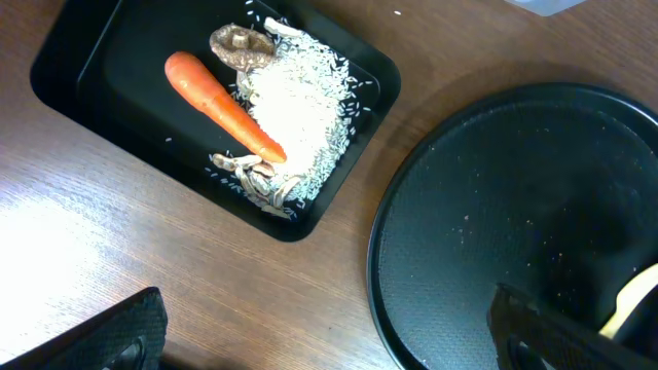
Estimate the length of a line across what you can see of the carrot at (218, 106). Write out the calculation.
True span ≈ 12.6 cm
Endpoints: (169, 57), (273, 161)
Span in the image = sqrt((273 - 169)^2 + (161 - 57)^2) = 147 px
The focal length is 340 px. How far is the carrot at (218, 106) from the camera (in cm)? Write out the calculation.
Depth = focal length * true span / span in the image = 340 * 12.6 / 147 = 29.1 cm
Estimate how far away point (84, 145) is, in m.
0.32
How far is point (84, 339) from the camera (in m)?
0.07
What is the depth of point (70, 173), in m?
0.32
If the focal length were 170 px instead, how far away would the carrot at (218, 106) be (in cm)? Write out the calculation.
Depth = focal length * true span / span in the image = 170 * 12.6 / 147 = 14.6 cm
